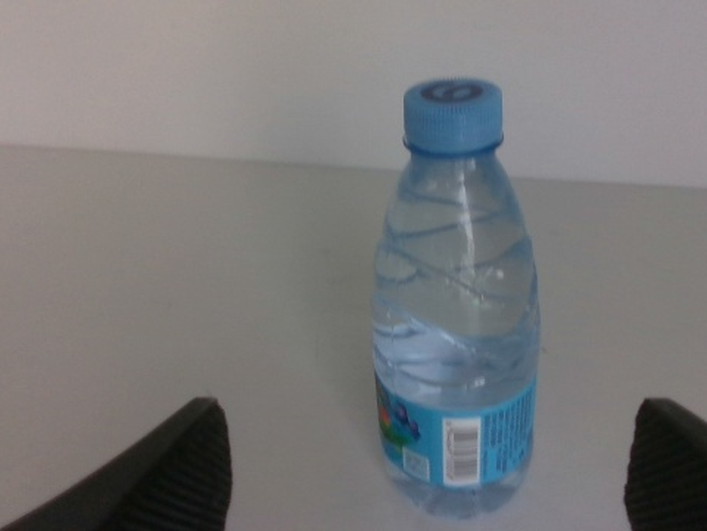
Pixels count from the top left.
(1) Work out how far the point at <84, 404> is from the camera's viewpoint.
Solution: 0.350 m
(2) Work out how far the point at <575, 360> is from the camera's viewpoint.
Solution: 0.353 m
(3) Work out how far the point at <382, 275> is from the camera's viewpoint.
Solution: 0.246 m
